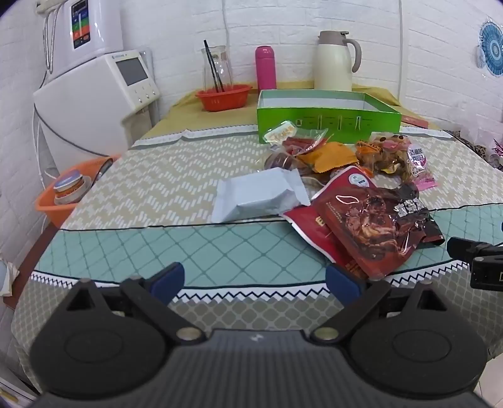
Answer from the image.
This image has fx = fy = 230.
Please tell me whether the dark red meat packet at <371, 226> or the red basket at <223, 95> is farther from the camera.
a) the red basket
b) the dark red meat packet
a) the red basket
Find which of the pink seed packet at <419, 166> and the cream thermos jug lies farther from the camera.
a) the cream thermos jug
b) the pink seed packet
a) the cream thermos jug
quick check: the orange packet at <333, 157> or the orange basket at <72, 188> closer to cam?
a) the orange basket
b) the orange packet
b) the orange packet
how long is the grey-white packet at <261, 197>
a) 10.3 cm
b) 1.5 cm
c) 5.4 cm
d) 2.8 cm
a) 10.3 cm
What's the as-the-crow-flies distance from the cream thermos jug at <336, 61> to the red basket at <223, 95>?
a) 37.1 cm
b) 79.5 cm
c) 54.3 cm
a) 37.1 cm
